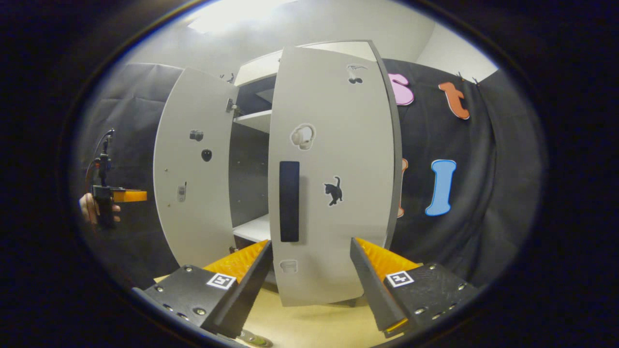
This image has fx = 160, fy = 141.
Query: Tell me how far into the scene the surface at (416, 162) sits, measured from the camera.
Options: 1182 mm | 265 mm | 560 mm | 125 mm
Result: 560 mm
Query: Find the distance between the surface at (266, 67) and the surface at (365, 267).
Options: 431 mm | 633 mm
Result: 633 mm
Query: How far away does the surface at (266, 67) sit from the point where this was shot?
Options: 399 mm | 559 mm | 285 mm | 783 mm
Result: 399 mm
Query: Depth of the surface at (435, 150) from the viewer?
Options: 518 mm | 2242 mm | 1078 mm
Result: 518 mm
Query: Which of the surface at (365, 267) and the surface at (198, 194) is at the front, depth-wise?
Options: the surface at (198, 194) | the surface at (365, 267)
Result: the surface at (365, 267)
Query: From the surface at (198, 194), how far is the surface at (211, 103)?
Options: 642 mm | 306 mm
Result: 306 mm
